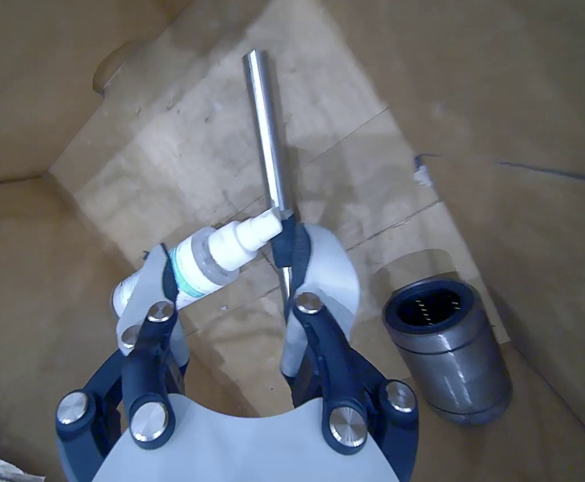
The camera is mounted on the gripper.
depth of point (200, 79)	15.2 cm.
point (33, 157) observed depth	15.4 cm.
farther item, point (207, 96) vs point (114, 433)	Point (207, 96).
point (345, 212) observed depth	17.6 cm.
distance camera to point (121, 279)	19.7 cm.
